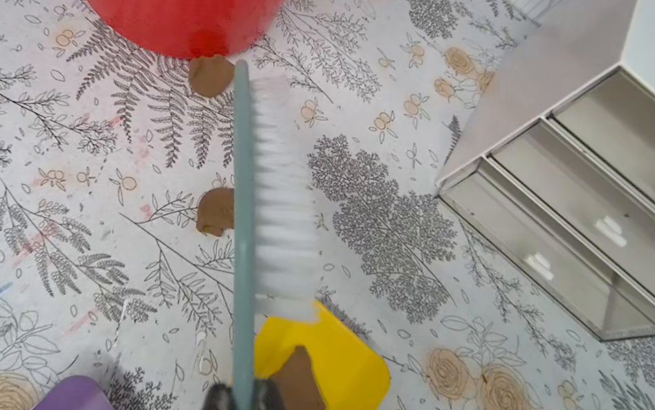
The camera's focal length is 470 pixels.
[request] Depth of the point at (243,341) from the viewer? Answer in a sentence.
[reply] That's 99 millimetres.
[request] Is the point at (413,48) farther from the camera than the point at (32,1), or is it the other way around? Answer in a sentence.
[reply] The point at (413,48) is the more distant one.
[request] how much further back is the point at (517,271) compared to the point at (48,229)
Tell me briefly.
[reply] Roughly 140 millimetres farther from the camera.
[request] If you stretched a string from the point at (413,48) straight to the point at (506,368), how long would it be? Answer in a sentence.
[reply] I get 243 millimetres.
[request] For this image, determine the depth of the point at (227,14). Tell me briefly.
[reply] Estimated at 277 millimetres.
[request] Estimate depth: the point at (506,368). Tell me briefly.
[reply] 346 millimetres from the camera.
